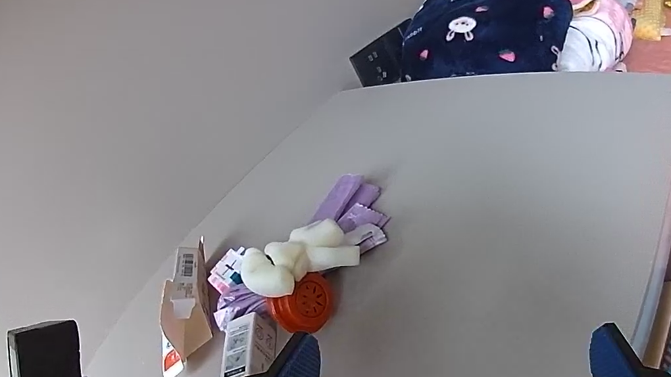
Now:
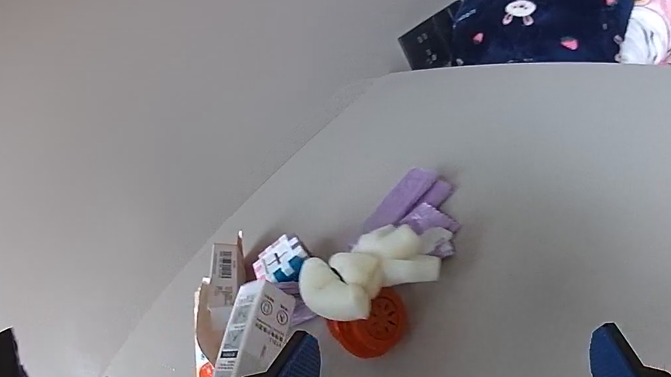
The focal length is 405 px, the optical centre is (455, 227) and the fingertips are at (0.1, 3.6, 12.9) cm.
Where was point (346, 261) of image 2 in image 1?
[276, 248]
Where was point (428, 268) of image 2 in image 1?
[348, 254]
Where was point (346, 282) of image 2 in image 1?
[275, 265]
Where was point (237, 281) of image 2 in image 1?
[197, 279]
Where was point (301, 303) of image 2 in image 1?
[248, 293]
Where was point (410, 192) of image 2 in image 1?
[342, 195]
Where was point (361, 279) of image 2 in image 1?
[287, 262]
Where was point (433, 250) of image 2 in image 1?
[360, 242]
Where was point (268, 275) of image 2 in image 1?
[226, 277]
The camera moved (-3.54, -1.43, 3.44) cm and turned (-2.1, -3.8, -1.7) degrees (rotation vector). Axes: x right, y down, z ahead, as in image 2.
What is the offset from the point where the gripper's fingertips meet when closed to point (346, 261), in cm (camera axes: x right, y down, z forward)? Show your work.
Match in image 1: (276, 248)
Lens distortion: too large to triangulate
Depth ≈ 18.6 cm
Right of the camera ≈ -5.2 cm
Down from the camera ≈ 1.6 cm
Offset = (right, down, depth) - fingertips = (-5.2, 1.6, 18.6) - (0.1, 3.6, 12.9) = (-5.3, -2.0, 5.7) cm
If I closed now, would that point be between the fingertips? no
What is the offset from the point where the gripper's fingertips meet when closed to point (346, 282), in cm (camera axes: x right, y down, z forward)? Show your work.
Match in image 1: (275, 265)
Lens distortion: too large to triangulate
Depth ≈ 17.9 cm
Right of the camera ≈ -5.0 cm
Down from the camera ≈ 2.5 cm
Offset = (right, down, depth) - fingertips = (-5.0, 2.5, 17.9) - (0.1, 3.6, 12.9) = (-5.1, -1.1, 5.0) cm
If I closed now, would that point be between the fingertips? no
